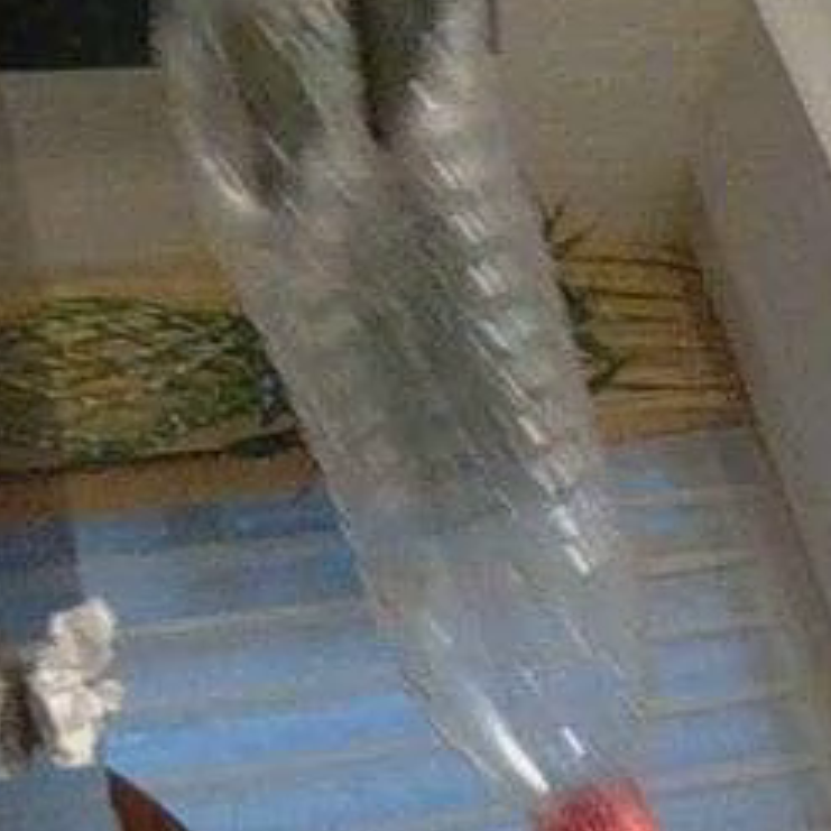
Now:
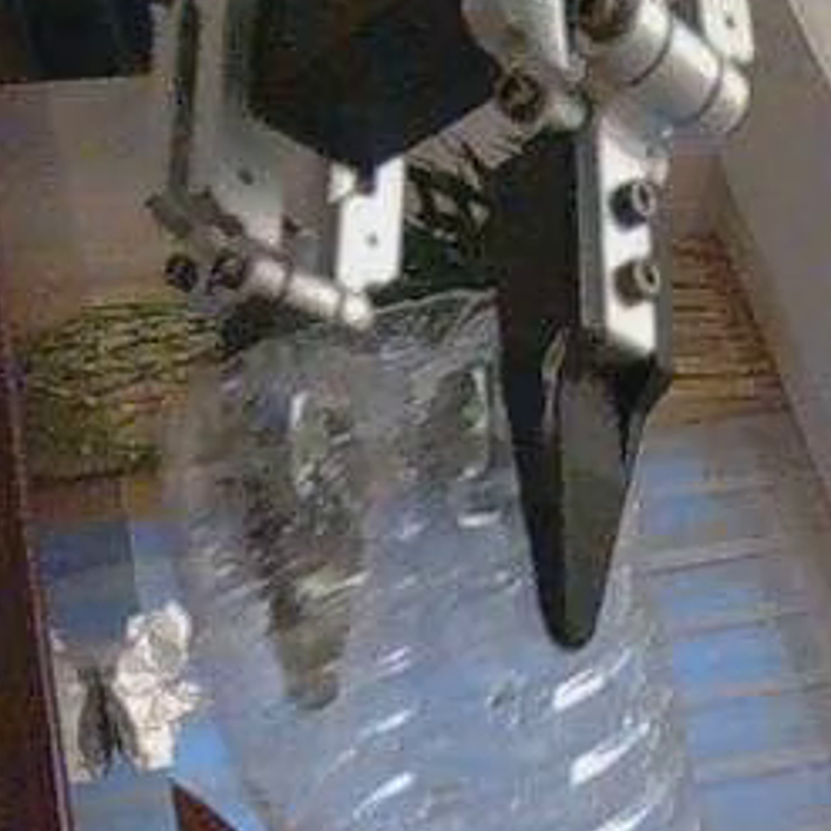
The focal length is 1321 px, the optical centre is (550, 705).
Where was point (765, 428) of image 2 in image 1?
[731, 442]
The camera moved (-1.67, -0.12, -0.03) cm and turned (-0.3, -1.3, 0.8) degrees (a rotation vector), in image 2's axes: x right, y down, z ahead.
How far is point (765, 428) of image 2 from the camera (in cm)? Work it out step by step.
Same point in image 1: (731, 442)
Lens distortion: small
With the camera's turn undone = (731, 442) rotated by (0.3, 1.3, -0.8) degrees = (758, 431)
Disparity in x = 758 - 765 = -7 px, too small to triangulate
Depth ~ 343.7 cm
